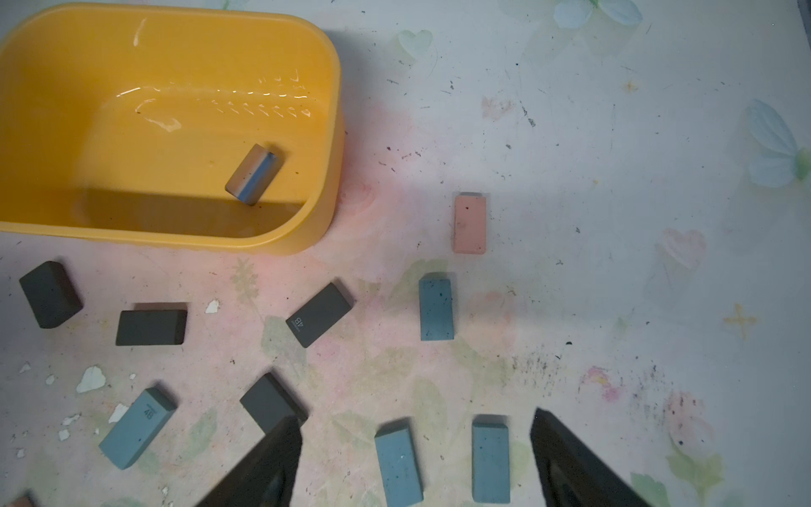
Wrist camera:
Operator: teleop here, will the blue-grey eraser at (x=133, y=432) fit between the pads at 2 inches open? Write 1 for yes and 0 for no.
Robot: 1
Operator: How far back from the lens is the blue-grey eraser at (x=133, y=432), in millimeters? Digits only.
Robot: 202
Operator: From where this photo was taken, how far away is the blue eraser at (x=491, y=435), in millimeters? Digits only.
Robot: 203
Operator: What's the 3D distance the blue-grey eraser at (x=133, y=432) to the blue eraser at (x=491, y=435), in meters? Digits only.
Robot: 0.255
